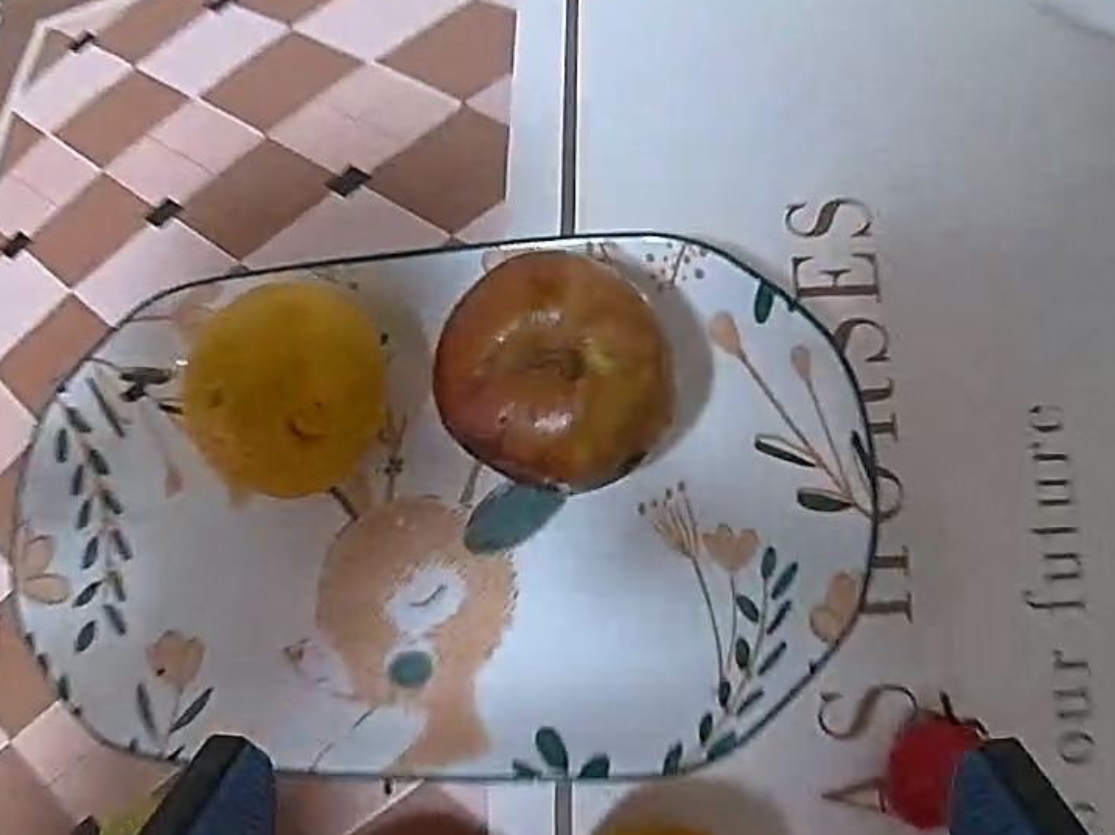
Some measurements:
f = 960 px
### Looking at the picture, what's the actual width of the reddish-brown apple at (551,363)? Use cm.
6.3 centimetres

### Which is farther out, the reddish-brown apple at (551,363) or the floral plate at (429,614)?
the floral plate

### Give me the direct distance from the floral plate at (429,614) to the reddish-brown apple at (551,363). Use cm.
9.0 centimetres

